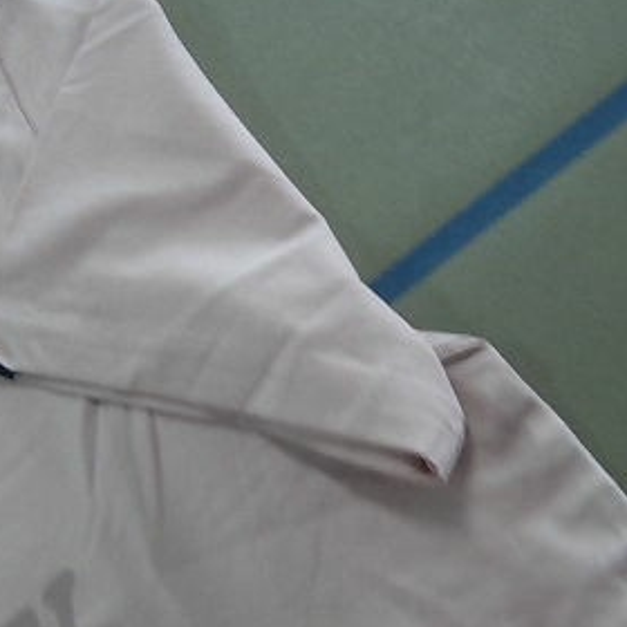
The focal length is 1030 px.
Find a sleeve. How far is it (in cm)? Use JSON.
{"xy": [166, 276], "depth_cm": 33.3}
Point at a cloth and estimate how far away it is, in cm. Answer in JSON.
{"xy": [155, 578], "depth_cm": 30.8}
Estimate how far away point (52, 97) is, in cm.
37.0
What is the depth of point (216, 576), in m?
0.303
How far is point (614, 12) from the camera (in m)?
0.322
